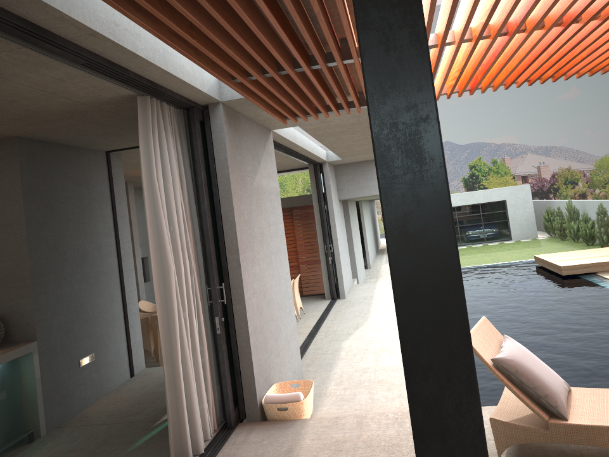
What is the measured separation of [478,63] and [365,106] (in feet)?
5.18

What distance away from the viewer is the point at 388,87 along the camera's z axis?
1001mm

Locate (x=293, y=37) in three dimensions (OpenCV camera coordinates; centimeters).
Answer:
(-7, -110, 314)

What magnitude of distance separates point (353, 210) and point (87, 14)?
16499mm

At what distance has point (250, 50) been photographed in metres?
3.08

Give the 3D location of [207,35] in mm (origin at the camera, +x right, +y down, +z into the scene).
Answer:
(-486, -967, 2729)

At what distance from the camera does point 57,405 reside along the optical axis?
19.2 ft

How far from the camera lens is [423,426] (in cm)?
102

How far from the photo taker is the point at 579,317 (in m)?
8.83

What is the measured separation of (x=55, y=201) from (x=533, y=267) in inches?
474

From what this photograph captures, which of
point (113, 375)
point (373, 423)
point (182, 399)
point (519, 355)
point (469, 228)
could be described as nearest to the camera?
point (519, 355)

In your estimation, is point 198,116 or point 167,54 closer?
point 167,54

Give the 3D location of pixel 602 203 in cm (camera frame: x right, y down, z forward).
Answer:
(1164, -100, 2198)

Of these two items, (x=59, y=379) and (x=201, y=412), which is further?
(x=59, y=379)

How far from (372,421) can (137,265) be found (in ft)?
26.9

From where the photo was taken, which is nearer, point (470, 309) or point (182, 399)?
point (182, 399)

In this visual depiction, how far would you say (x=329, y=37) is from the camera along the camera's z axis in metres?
3.03

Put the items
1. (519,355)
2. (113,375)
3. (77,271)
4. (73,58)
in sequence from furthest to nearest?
(113,375), (77,271), (519,355), (73,58)

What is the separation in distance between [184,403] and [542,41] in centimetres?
387

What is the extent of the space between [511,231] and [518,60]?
26503 millimetres

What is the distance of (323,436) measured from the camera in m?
4.75

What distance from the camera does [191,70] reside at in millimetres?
4459

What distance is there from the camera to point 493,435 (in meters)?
3.94
